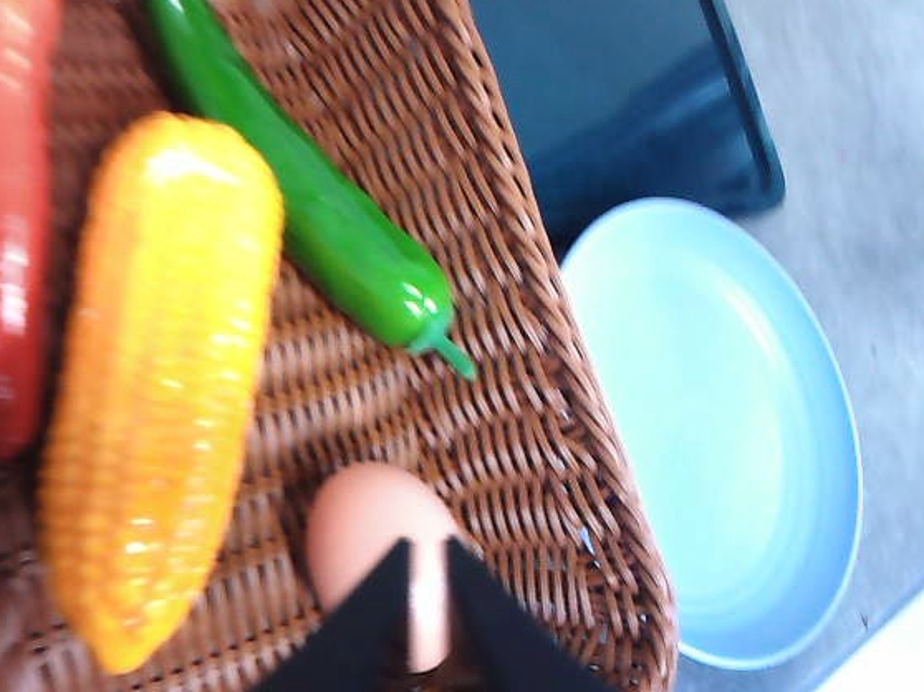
camera frame is x right, y down, z forward. where is the corn, in inches?
=> (-2.5, -1.2, 7.3)
How is the egg positioned relative to the camera? Give its x, y, z in inches, where the axes are x right, y down, z forward.
=> (-0.7, 1.5, 8.2)
With axes x right, y down, z forward, give the vector in inches that goes from the camera to the green vegetable.
=> (-0.8, -1.3, 9.1)
